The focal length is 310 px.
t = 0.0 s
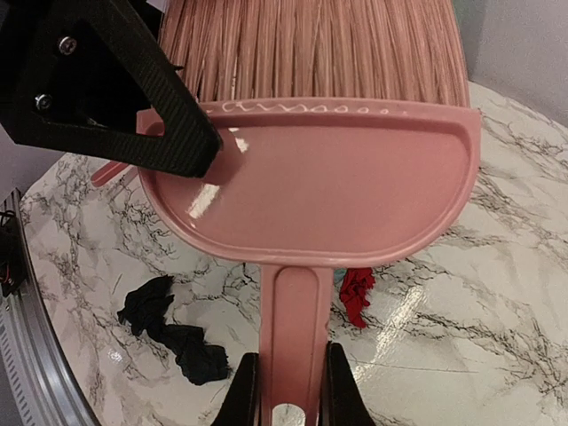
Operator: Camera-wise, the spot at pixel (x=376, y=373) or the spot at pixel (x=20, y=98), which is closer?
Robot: spot at pixel (x=20, y=98)
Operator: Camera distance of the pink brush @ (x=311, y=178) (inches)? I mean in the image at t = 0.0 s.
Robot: 3.6
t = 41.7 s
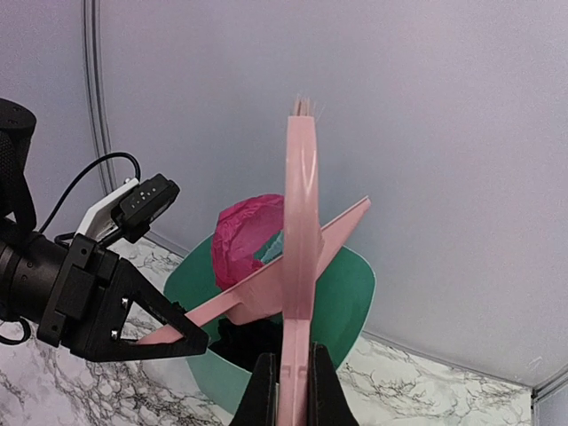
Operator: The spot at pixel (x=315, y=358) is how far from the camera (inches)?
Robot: 3.3
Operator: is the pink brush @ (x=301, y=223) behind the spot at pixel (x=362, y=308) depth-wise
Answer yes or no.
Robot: no
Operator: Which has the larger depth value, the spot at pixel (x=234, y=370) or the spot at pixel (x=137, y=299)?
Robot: spot at pixel (x=234, y=370)
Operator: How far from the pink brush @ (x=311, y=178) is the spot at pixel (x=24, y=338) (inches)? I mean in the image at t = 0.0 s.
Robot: 19.1
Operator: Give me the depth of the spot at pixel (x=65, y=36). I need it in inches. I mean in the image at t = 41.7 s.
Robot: 17.9
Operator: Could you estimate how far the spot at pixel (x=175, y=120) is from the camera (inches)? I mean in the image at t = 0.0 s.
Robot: 3.4
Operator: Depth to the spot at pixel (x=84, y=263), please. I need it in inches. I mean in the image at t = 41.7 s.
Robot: 5.5
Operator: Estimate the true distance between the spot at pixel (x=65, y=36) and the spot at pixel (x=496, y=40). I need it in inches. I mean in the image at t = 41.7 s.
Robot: 29.3
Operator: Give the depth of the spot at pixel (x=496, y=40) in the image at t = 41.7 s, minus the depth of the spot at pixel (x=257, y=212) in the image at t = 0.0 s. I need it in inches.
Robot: 6.5
